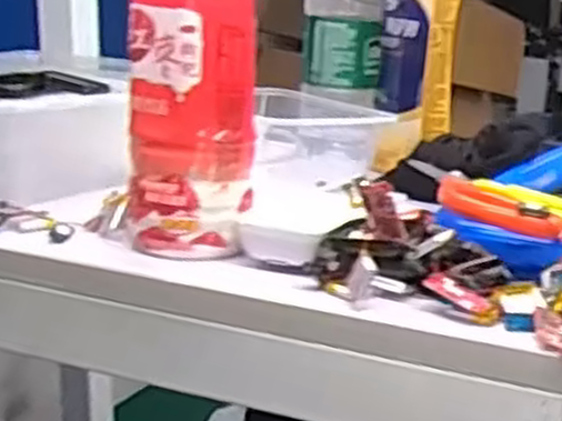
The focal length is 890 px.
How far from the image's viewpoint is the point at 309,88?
71.2cm

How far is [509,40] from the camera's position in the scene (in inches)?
82.65

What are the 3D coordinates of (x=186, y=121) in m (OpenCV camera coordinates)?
(-0.044, -0.042, 0.435)

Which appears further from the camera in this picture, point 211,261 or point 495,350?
point 211,261

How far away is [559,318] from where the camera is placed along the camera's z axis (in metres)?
0.367

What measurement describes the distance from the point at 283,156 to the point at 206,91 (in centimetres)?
29.5

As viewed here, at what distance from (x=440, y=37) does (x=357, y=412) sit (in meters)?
0.348

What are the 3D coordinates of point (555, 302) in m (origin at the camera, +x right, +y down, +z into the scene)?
(0.122, 0.041, 0.380)

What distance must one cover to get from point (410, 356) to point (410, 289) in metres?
0.034

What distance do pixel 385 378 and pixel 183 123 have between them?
154mm

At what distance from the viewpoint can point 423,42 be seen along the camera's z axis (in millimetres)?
659

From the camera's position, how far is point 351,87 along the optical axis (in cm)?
71.1

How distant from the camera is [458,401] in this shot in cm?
37.9

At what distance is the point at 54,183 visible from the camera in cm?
55.5

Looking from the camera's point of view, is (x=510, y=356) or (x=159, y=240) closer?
(x=510, y=356)

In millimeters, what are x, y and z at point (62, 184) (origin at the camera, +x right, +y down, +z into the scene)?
(-129, -15, 560)

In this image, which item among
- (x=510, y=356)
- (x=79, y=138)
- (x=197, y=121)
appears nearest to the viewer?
(x=510, y=356)

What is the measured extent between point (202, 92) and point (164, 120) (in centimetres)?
2.3

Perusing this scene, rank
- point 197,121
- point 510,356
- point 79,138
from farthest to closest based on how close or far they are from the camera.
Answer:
point 79,138 → point 197,121 → point 510,356

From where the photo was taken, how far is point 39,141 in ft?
1.768

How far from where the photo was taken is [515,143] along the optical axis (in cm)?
58.4

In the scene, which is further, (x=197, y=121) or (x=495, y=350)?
(x=197, y=121)
